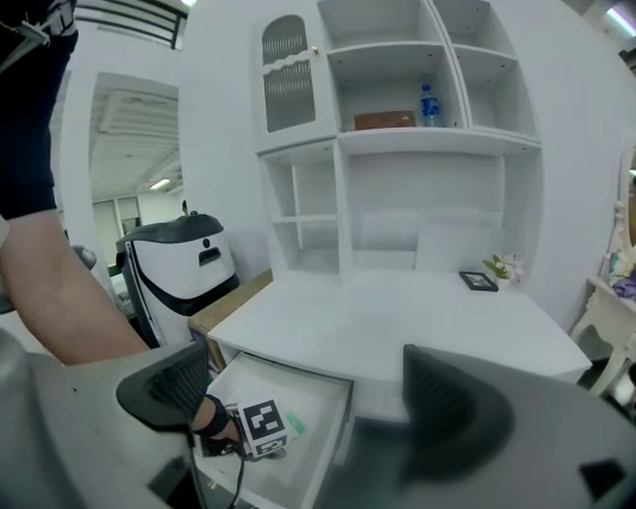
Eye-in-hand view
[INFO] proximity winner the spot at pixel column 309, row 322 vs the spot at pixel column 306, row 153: the spot at pixel column 309, row 322
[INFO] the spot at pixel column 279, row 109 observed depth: 21 inches
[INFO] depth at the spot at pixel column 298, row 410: 15 inches
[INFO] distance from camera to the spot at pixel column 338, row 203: 24 inches
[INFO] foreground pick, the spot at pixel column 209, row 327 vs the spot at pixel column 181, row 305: the spot at pixel column 209, row 327
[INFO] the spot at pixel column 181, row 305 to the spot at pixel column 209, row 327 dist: 14 inches
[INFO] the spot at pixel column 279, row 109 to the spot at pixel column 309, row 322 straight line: 29 inches
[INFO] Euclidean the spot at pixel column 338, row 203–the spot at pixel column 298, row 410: 25 inches
